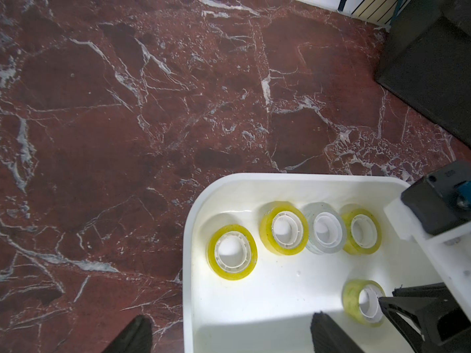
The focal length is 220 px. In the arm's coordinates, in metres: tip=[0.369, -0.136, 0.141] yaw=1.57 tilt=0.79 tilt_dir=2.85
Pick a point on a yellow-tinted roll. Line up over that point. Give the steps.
Yellow-tinted roll: at (362, 225)
Where the gripper would land: (194, 292)
Error right in the image ≈ 0.192 m
Error up in the image ≈ 0.064 m
Image right, in the arm's axes = (cos(yaw), sin(yaw)) = (cos(1.57), sin(1.57)) = (0.001, 1.000)
Image up, in the arm's axes = (-sin(yaw), cos(yaw)) = (-1.000, 0.001)
Move = error right × image right + error up × image up = 0.192 × (0.001, 1.000) + 0.064 × (-1.000, 0.001) = (-0.064, 0.192) m
Goal = tip + move = (0.369, -0.136) + (-0.064, 0.192) = (0.305, 0.056) m
Length of the move = √((-0.064)² + 0.192²) = 0.202 m
Already lined up (within 0.02 m)? 0.202 ≥ 0.02, so no
